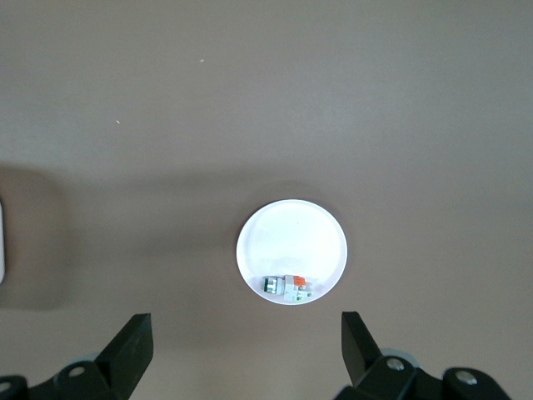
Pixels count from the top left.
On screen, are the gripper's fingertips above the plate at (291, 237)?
no
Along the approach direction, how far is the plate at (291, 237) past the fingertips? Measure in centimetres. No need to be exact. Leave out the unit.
38
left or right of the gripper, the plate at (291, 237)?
right
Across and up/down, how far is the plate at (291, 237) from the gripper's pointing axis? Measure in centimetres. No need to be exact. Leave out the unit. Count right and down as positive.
[5, 5]
